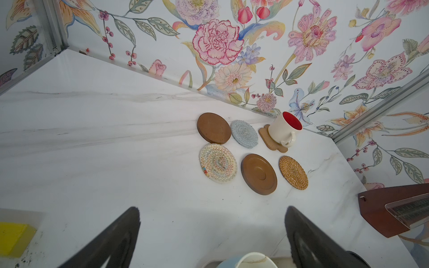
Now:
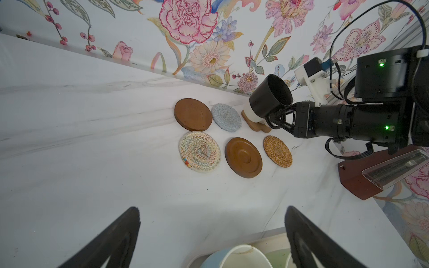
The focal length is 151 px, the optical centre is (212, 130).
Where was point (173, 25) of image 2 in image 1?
[203, 49]
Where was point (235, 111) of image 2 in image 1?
[253, 128]
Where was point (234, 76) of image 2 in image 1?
[253, 96]
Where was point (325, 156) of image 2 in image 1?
[344, 183]
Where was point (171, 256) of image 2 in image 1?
[186, 257]
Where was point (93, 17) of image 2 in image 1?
[138, 39]
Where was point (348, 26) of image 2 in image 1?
[371, 57]
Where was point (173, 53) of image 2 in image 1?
[200, 71]
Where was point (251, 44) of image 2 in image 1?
[272, 68]
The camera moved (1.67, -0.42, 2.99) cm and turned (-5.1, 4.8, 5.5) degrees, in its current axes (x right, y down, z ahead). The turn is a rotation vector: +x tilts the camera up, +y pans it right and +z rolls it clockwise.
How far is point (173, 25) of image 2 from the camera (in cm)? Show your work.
In image 1: (203, 49)
Lens distortion: small, but non-square pixels can throw off triangulation
Estimated depth: about 42.6 cm
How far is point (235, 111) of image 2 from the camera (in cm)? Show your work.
In image 1: (253, 128)
Lens distortion: small
Corrected for the turn = (253, 128) rotated by (5.1, -4.8, -5.5) degrees = (239, 111)
Disparity in x = 239 - 235 = 4 px, too small to triangulate
Estimated depth: about 50.3 cm
